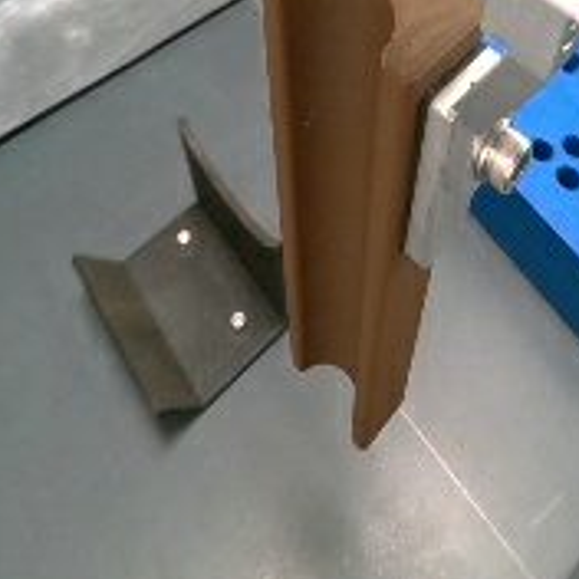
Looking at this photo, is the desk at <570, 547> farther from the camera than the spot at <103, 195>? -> No
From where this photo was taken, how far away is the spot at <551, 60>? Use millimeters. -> 90 millimeters
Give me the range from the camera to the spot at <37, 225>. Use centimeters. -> 44.4 centimeters
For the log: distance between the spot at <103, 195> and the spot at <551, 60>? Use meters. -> 0.419 meters
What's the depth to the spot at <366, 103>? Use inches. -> 5.8 inches
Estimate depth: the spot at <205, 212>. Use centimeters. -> 42.4 centimeters
